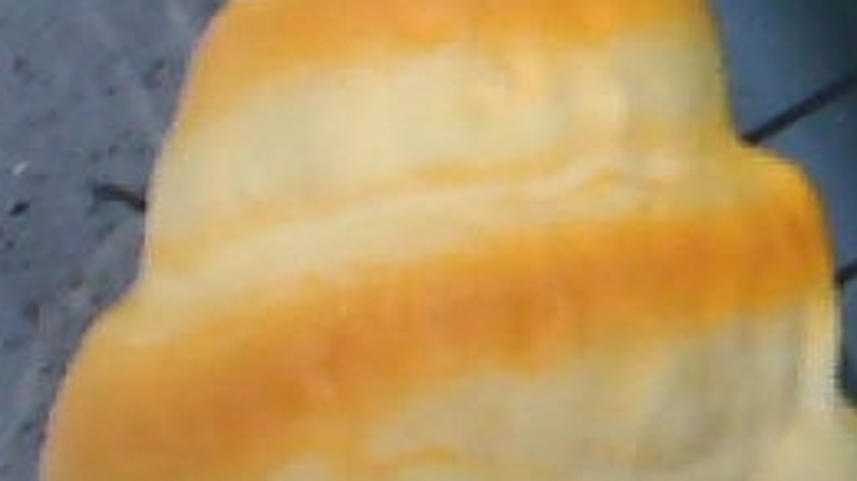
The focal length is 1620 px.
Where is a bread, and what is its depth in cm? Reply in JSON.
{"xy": [453, 410], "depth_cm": 11.2}
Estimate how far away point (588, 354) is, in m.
0.114
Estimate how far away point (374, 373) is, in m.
0.113
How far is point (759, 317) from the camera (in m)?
0.123
